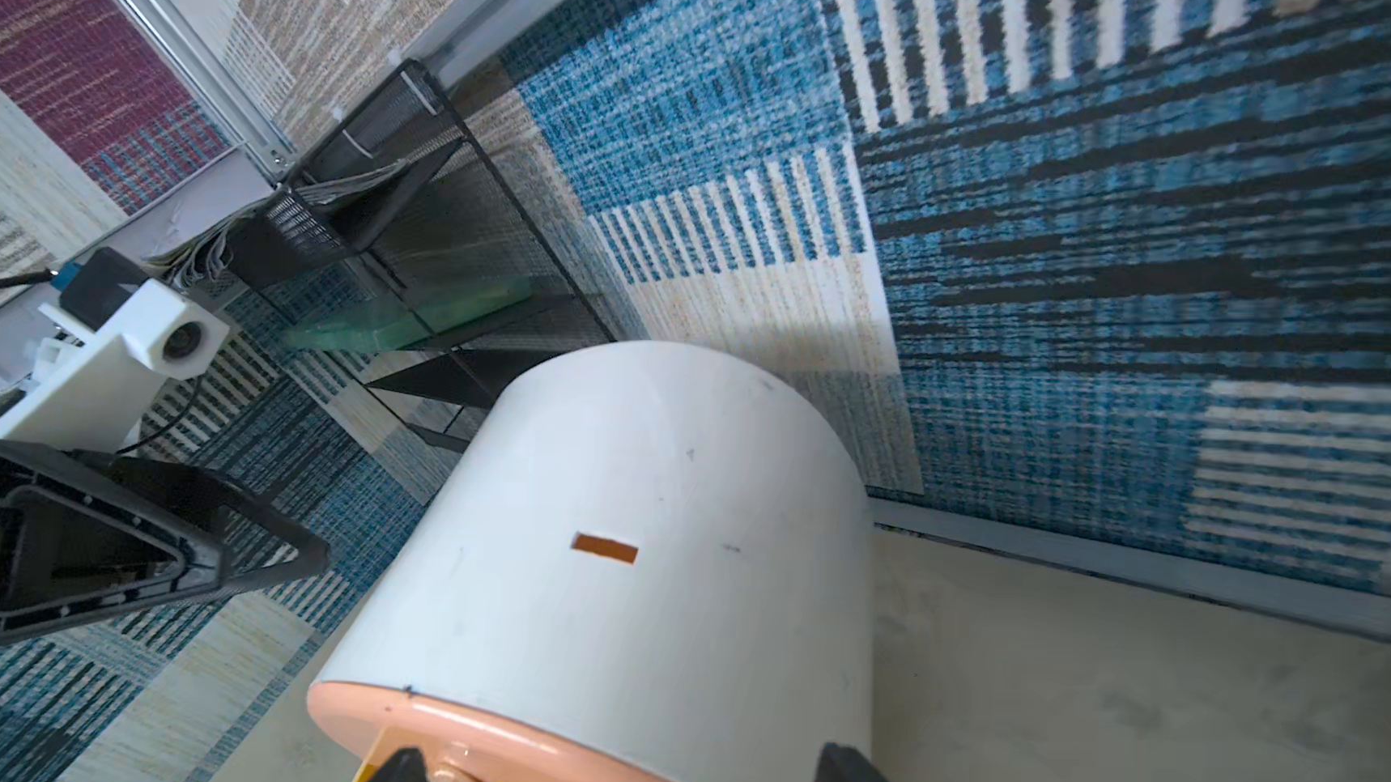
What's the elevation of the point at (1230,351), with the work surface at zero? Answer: 4.7 inches.
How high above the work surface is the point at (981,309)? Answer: 5.8 inches.
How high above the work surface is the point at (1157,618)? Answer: 0.0 inches.
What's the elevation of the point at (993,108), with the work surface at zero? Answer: 9.6 inches.
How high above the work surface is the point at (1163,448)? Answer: 2.4 inches.
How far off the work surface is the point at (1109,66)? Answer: 9.8 inches.
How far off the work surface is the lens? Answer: 14.2 inches.
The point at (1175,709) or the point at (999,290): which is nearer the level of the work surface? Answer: The point at (1175,709).
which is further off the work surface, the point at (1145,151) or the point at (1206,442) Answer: The point at (1145,151).
